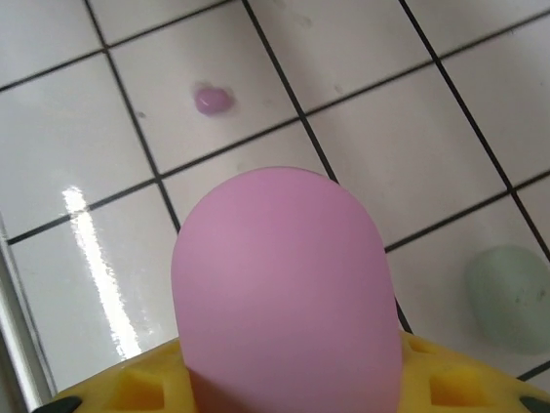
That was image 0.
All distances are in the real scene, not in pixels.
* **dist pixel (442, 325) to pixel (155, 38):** 26 cm.
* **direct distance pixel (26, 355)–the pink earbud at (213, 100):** 19 cm.
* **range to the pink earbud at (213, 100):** 25 cm.
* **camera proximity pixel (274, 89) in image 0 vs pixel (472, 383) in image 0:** Pixel (472, 383) in image 0.
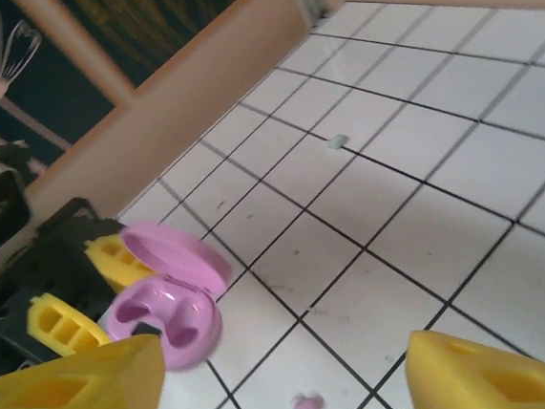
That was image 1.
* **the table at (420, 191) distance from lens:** 41 cm.
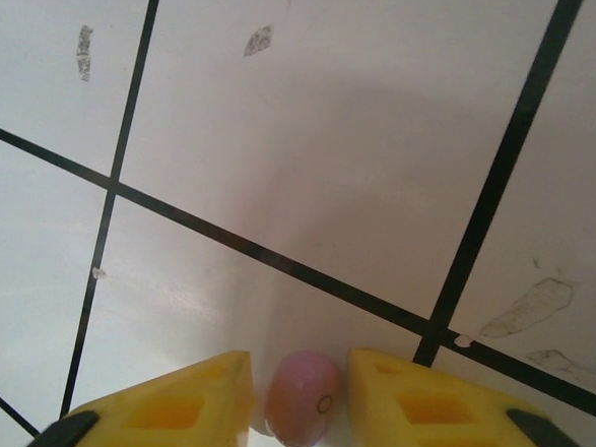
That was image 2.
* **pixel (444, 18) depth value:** 8 cm.
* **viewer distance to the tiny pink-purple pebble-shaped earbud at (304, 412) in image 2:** 8 cm.
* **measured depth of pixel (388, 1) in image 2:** 9 cm.
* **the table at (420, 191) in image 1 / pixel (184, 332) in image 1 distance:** 32 cm.
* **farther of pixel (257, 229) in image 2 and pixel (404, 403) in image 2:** Pixel (257, 229) in image 2.
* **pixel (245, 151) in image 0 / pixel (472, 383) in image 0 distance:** 20 cm.
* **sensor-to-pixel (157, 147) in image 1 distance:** 72 cm.
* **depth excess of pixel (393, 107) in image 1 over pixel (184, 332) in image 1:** 33 cm.
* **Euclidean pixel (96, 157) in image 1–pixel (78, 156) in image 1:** 3 cm.
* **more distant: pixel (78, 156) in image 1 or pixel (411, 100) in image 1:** Pixel (78, 156) in image 1.
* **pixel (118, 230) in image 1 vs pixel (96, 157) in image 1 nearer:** Pixel (118, 230) in image 1.
